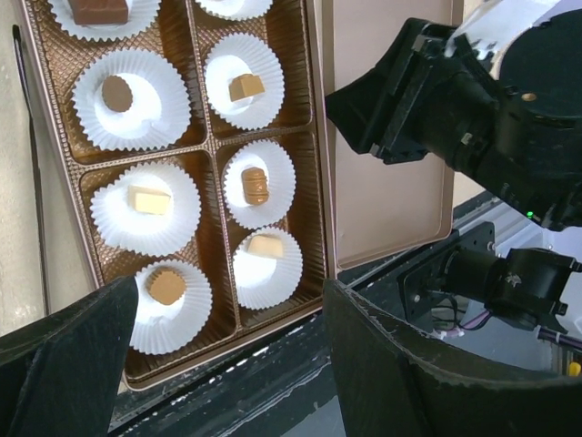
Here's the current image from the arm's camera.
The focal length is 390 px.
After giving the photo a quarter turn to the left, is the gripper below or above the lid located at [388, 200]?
below
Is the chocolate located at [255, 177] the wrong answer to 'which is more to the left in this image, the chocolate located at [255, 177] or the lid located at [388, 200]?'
no
